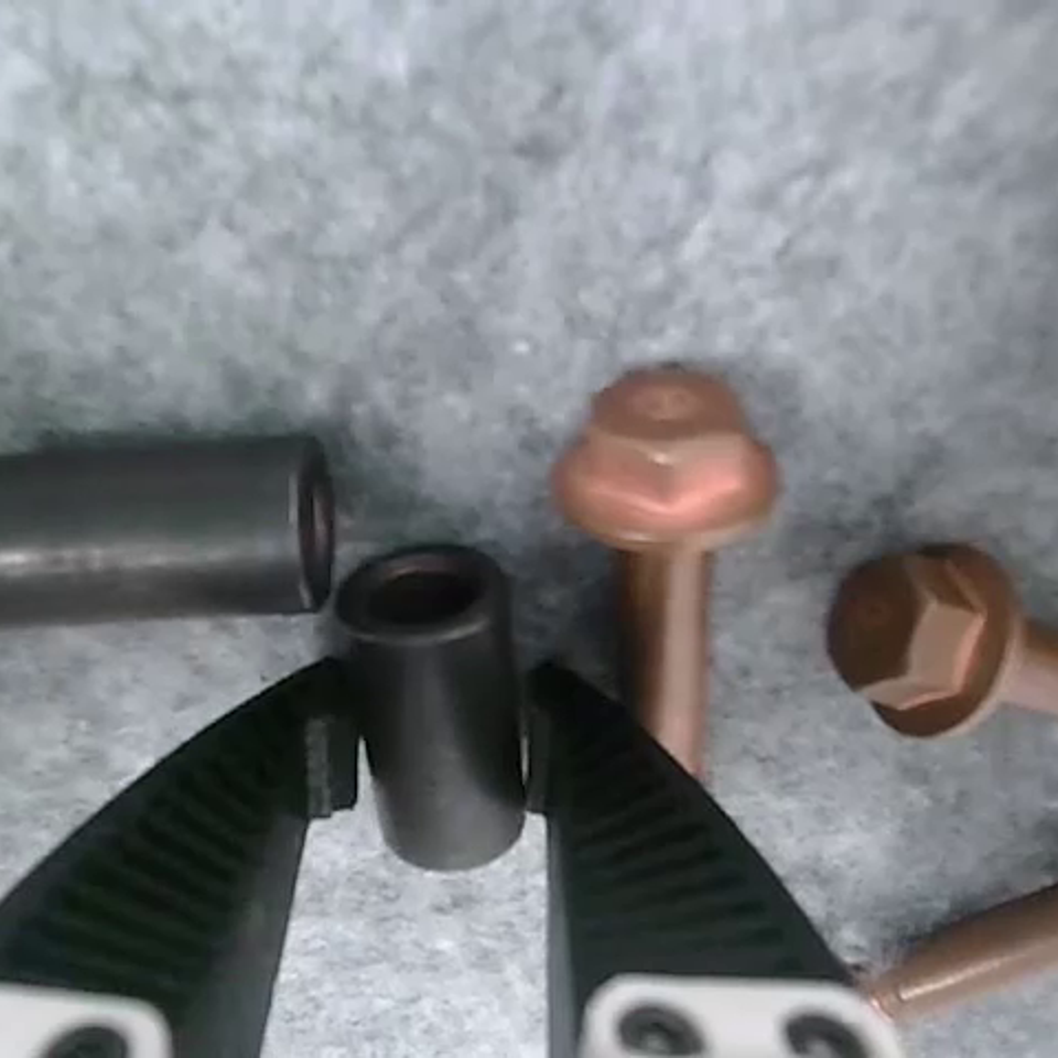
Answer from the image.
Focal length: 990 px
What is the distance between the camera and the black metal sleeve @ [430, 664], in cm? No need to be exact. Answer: ~9 cm
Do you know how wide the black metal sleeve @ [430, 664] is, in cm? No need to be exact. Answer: ~2 cm
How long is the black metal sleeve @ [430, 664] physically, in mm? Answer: ~35 mm
